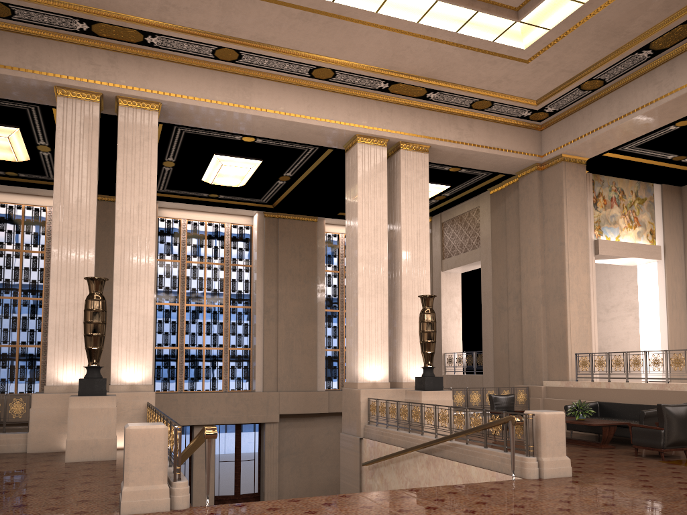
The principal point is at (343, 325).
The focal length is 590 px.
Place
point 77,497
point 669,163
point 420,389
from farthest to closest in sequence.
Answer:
point 669,163 > point 420,389 > point 77,497

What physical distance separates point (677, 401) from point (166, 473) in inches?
357

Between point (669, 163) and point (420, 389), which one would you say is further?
point (669, 163)

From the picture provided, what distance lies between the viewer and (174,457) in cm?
575

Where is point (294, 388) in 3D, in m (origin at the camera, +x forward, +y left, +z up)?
(18.64, 1.53, -2.00)

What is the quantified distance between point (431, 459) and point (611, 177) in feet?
33.2

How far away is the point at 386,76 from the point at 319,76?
4.46 feet

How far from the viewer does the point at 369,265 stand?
41.0ft

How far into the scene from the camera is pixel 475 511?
5.59m

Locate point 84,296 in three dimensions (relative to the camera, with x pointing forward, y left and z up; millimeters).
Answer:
(10375, 4540, 502)

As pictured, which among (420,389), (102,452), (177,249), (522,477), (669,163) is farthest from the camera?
(177,249)

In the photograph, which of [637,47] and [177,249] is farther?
[177,249]

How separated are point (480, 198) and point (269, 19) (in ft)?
28.4

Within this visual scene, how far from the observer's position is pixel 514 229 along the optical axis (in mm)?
15271

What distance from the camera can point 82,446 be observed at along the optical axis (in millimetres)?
8725

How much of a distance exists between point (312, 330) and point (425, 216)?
276 inches

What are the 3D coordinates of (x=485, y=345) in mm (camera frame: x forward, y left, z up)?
(16400, -3937, -565)

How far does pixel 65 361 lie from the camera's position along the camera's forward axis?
10.2 meters

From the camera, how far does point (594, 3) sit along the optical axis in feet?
31.7

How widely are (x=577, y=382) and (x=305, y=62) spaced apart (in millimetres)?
8687

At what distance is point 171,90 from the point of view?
36.2 ft

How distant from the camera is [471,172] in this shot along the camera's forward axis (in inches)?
609
